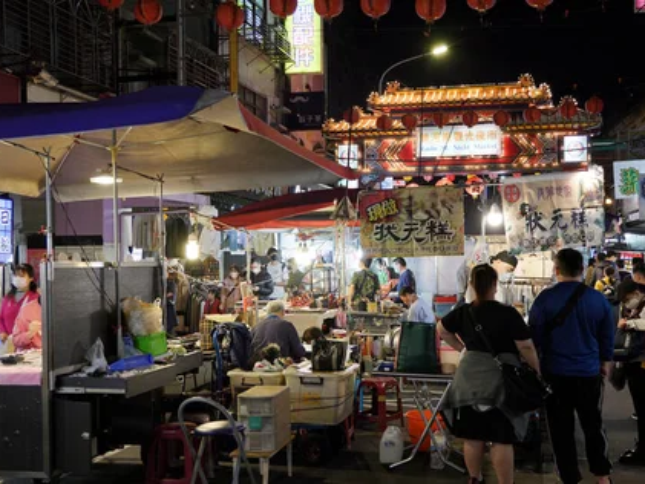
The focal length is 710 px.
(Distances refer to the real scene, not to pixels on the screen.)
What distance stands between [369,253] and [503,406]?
5.58 meters

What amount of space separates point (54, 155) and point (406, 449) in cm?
532

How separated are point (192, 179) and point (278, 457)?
4017mm

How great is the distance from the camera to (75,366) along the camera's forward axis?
262 inches

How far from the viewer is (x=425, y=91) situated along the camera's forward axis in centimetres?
2226

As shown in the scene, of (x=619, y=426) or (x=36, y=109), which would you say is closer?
(x=36, y=109)

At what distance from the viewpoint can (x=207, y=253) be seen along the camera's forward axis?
521 inches

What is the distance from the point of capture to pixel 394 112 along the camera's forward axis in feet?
73.1

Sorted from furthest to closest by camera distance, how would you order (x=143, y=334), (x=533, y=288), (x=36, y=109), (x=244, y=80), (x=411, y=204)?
(x=244, y=80)
(x=533, y=288)
(x=411, y=204)
(x=143, y=334)
(x=36, y=109)

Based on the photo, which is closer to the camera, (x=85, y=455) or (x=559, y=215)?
(x=85, y=455)

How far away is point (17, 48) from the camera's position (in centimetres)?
1296

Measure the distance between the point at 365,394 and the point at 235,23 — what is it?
6.23 meters

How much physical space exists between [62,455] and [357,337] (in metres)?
6.32

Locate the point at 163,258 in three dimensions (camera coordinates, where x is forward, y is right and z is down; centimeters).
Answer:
(865, -193, 20)

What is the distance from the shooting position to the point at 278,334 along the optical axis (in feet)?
28.9

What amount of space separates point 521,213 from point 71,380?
9006 millimetres

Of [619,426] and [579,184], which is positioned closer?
[619,426]

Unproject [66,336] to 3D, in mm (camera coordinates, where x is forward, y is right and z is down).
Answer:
(6547, -2344, 864)

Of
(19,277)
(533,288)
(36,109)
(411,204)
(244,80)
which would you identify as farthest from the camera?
(244,80)

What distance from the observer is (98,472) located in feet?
25.4

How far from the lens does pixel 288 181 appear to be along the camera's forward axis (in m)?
9.39

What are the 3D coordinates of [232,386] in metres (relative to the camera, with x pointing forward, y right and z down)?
(8.05, -1.02, 1.64)

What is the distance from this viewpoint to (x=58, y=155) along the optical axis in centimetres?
831
